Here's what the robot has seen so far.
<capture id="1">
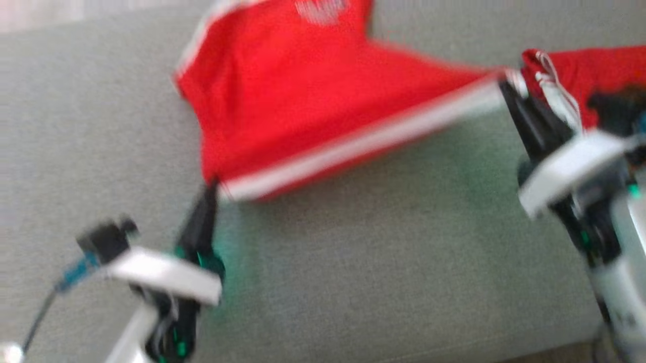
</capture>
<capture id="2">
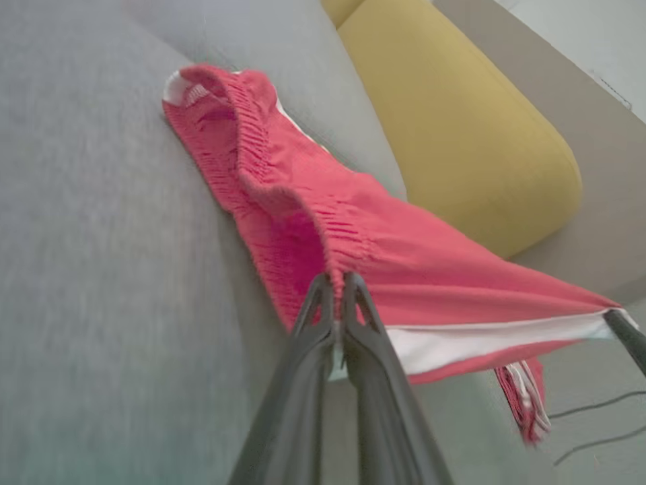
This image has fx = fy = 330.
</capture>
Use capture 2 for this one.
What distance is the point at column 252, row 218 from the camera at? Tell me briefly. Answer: Looks like 17.0 centimeters.
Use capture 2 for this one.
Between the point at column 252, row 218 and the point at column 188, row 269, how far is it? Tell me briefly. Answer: Around 4.0 centimeters.
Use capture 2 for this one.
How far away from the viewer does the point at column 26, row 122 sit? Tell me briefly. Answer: About 13.1 centimeters.
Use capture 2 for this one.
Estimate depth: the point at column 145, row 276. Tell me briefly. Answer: Somewhere near 13.2 centimeters.
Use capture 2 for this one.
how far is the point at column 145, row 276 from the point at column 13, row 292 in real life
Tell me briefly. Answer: Approximately 4.1 centimeters.
